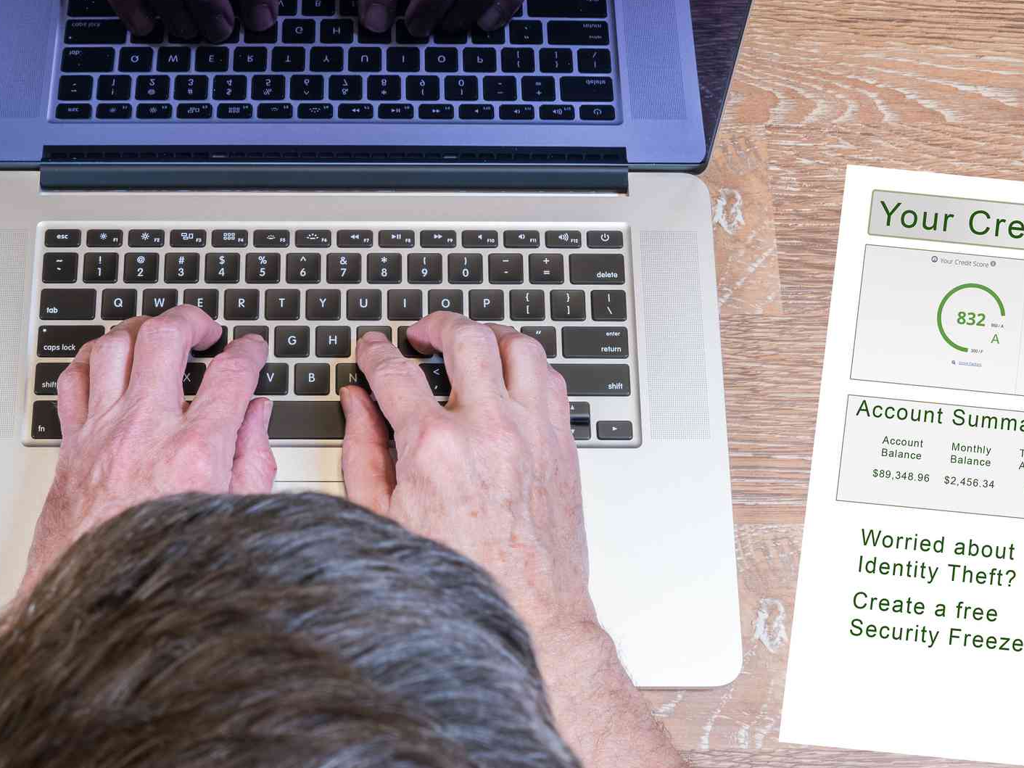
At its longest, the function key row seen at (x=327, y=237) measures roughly 268 millimetres.
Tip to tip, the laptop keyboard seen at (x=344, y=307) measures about 272 millimetres.
